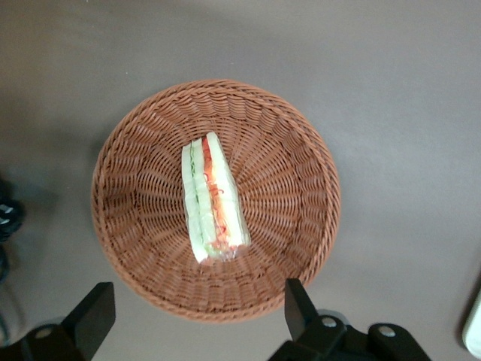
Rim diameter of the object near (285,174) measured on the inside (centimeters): 27.3 cm
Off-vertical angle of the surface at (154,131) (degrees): 33°
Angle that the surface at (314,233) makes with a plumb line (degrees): 25°
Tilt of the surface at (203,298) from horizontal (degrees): 57°
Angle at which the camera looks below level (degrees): 81°
